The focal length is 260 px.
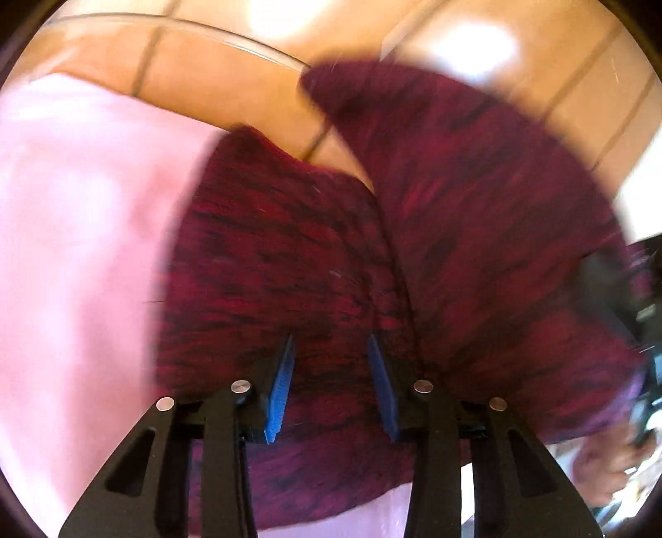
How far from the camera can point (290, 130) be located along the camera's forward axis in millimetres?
433

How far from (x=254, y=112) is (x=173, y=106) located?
16.4 cm

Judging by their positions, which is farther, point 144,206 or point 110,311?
point 144,206

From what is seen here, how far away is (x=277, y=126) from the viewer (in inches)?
16.58

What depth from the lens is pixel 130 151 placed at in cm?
20.0

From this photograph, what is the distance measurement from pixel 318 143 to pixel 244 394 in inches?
19.61

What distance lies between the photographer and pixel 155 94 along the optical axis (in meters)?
0.301

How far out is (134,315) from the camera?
12.9 centimetres

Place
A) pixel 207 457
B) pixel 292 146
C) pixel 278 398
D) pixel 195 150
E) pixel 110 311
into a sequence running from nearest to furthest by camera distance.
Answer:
1. pixel 207 457
2. pixel 278 398
3. pixel 110 311
4. pixel 195 150
5. pixel 292 146

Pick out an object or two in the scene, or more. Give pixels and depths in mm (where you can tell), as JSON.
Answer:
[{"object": "wooden headboard", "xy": [215, 87], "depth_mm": 334}, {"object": "pink bed cover", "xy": [83, 228]}, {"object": "dark red patterned garment", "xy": [290, 257]}]

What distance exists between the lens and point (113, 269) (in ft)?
0.442

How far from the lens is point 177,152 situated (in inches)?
9.73

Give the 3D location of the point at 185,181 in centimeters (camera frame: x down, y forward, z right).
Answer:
(-9.9, 22.6, -14.9)

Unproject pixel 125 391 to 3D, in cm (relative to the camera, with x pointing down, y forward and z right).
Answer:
(6.6, 10.0, -11.6)

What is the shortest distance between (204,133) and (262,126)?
0.136 metres

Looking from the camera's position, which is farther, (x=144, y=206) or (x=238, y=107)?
(x=238, y=107)

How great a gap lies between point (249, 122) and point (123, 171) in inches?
11.69

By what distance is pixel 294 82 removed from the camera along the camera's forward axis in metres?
0.360
